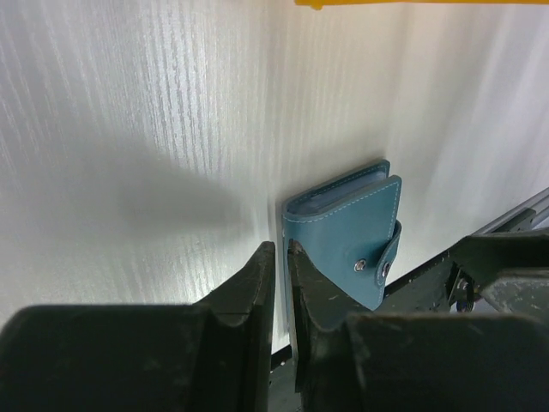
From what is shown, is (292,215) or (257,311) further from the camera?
(292,215)

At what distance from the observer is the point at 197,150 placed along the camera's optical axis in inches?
4.94

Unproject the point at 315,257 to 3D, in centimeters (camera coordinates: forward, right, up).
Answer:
(16.9, 1.8, -2.5)

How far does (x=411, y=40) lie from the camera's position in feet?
0.562

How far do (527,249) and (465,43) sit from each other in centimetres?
12.7

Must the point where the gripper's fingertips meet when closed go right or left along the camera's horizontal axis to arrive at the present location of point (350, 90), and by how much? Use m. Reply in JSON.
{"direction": "right", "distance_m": 0.033}

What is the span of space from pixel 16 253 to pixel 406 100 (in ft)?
0.633

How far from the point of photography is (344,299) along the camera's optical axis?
0.084 metres

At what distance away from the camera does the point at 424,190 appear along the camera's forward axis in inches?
9.84

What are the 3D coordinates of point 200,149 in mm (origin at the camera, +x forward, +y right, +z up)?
(126, -30, 21)

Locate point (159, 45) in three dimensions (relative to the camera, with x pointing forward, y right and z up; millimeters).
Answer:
(103, -37, 50)

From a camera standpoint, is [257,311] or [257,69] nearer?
[257,311]

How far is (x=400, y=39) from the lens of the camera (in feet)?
0.545

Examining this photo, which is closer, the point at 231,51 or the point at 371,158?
the point at 231,51

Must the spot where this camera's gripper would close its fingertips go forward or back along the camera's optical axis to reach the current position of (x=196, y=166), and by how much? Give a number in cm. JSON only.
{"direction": "back", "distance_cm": 2.1}

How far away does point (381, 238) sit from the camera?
20.1 centimetres

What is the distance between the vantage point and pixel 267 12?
0.119 meters

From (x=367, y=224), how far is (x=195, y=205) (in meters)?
0.097

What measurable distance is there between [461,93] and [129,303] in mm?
236

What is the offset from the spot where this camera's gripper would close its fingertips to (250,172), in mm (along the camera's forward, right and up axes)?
(-4, -13, 34)

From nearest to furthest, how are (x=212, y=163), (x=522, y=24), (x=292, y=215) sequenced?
(x=212, y=163), (x=292, y=215), (x=522, y=24)

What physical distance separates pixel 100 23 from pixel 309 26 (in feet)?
0.250

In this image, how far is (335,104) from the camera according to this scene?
158 millimetres

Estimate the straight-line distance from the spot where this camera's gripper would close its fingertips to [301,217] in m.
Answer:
0.018

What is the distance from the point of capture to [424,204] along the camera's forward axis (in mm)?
261

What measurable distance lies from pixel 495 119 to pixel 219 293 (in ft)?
0.940

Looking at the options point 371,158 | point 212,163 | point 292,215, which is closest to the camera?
point 212,163
